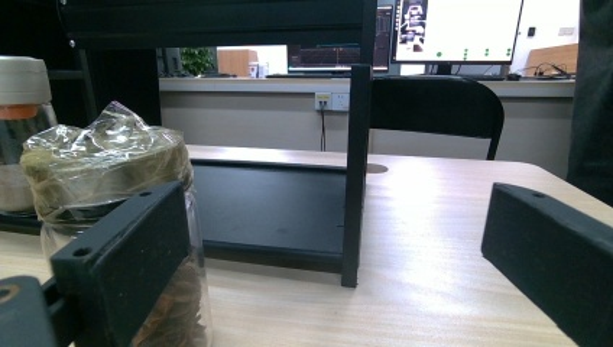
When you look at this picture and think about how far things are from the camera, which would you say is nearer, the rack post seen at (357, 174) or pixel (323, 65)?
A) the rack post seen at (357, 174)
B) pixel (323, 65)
A
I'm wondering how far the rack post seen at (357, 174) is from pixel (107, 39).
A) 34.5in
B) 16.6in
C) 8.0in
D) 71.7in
B
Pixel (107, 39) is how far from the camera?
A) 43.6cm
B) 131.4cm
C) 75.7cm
A
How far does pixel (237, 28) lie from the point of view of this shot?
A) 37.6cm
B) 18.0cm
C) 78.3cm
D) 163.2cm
A
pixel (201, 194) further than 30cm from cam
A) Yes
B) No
A
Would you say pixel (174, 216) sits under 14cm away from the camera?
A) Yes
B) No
A
